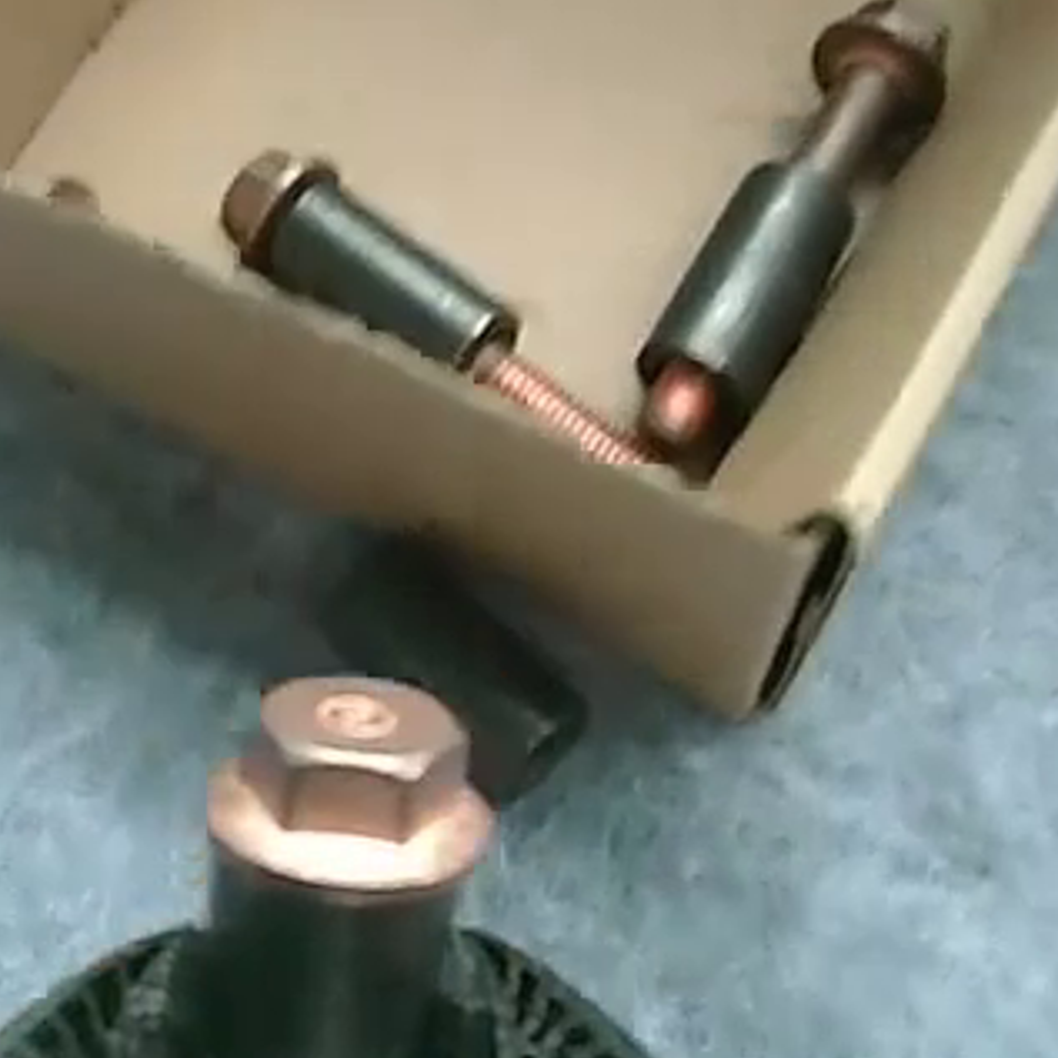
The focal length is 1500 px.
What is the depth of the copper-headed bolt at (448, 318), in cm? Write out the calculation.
Real size ≈ 6.2 cm
Opposite edges: (232, 180), (601, 415)
Apparent size = √((601 − 232)² + (415 − 180)²) = 437 px
Distance from the camera = focal length × real size / apparent size = 1500 × 6.2 / 437 = 21.3 cm
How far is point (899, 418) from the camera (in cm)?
15.5
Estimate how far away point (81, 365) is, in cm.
21.6
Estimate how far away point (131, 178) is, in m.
0.24
